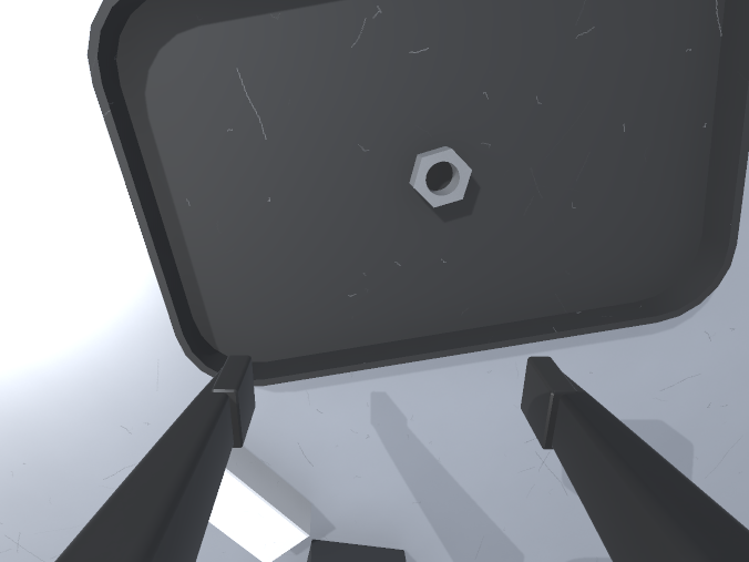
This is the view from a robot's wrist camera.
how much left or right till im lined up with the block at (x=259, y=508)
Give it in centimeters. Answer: For the block at (x=259, y=508): 5.2 centimeters left.
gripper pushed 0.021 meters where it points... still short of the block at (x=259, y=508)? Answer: Yes
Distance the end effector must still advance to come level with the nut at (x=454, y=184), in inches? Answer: Around 2.5 inches forward.
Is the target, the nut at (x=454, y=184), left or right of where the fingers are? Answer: Hmm, right.
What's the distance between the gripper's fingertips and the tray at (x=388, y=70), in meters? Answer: Close to 0.109 meters.
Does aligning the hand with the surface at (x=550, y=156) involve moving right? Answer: Yes
